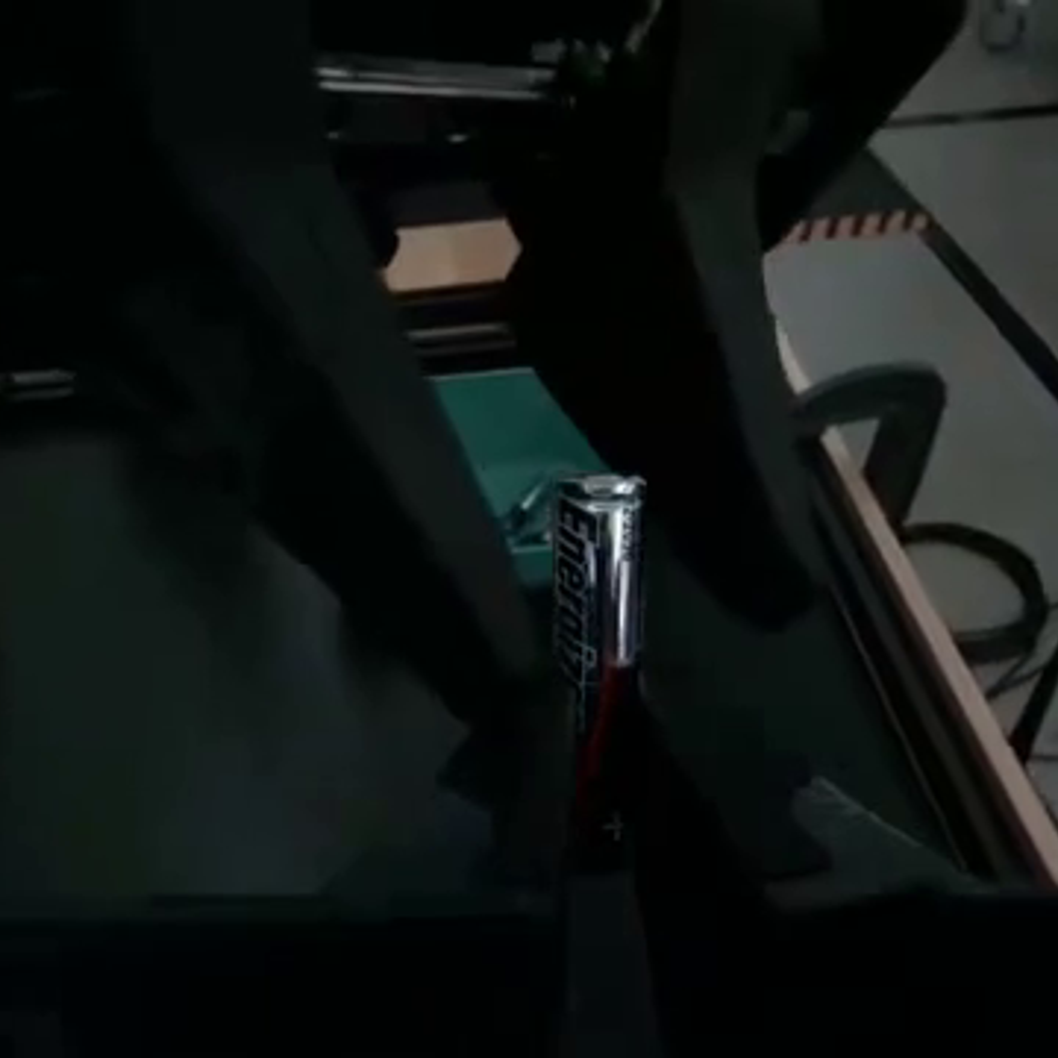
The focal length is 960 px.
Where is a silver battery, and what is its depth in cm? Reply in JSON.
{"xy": [595, 501], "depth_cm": 10.0}
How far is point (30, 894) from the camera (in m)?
0.369
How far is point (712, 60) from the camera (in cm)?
11.5
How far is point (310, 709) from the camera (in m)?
0.424
